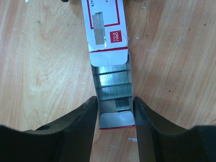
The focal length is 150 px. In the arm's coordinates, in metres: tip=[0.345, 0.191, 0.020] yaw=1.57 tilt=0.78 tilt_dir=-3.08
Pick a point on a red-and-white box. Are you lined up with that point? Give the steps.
Red-and-white box: pixel (104, 23)
Where the gripper would land if it went straight down: (115, 100)
Offset right in the picture ≈ -0.009 m
Offset up in the picture ≈ 0.071 m
Picture right, in the arm's axes = (cos(yaw), sin(yaw)) = (cos(1.57), sin(1.57)) = (0.001, 1.000)
Picture up, in the arm's axes = (-sin(yaw), cos(yaw)) = (-1.000, 0.001)
Move = offset right * picture right + offset up * picture up = -0.009 * (0.001, 1.000) + 0.071 * (-1.000, 0.001) = (-0.071, -0.009) m
New position = tip + move = (0.345, 0.191) + (-0.071, -0.009) = (0.274, 0.182) m
Distance to move = sqrt((-0.071)^2 + (-0.009)^2) = 0.072 m
Lined up (within 0.02 m)? 0.072 >= 0.02, so no
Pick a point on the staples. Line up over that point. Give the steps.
Staples: pixel (112, 79)
Where the gripper would land if it went straight down: (115, 100)
Offset right in the picture ≈ -0.002 m
Offset up in the picture ≈ 0.021 m
Picture right, in the arm's axes = (cos(yaw), sin(yaw)) = (cos(1.57), sin(1.57)) = (0.001, 1.000)
Picture up, in the arm's axes = (-sin(yaw), cos(yaw)) = (-1.000, 0.001)
Move = offset right * picture right + offset up * picture up = -0.002 * (0.001, 1.000) + 0.021 * (-1.000, 0.001) = (-0.021, -0.002) m
New position = tip + move = (0.345, 0.191) + (-0.021, -0.002) = (0.324, 0.189) m
Distance to move = sqrt((-0.021)^2 + (-0.002)^2) = 0.021 m
Lined up already (within 0.02 m)? 0.021 >= 0.02, so no
